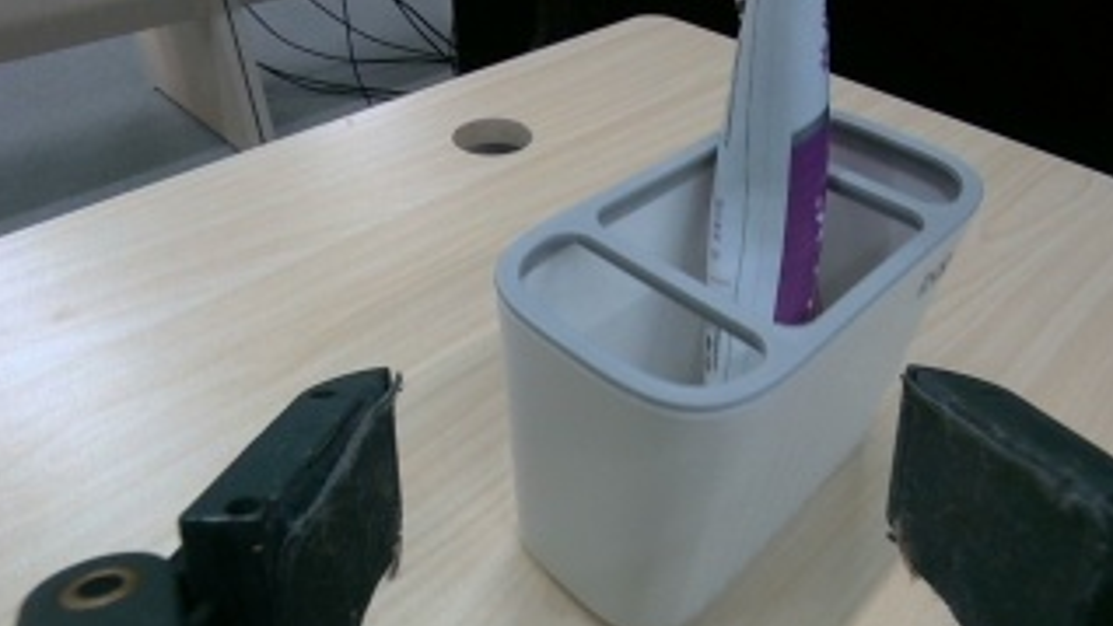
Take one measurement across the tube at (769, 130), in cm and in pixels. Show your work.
Actual span ≈ 2.8 cm
Edge pixels: (726, 128), (827, 134)
Span in the image = √((827 - 726)² + (134 - 128)²) = 101 px
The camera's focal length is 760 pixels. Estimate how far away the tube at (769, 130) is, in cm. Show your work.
Distance = focal length · actual span / span in the image = 760 · 2.8 / 101 = 21.1 cm
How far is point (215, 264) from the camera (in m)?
0.368
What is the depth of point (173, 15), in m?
1.396
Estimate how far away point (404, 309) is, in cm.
34.9
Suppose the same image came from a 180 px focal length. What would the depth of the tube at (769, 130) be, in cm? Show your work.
Distance = focal length · actual span / span in the image = 180 · 2.8 / 101 = 5.0 cm
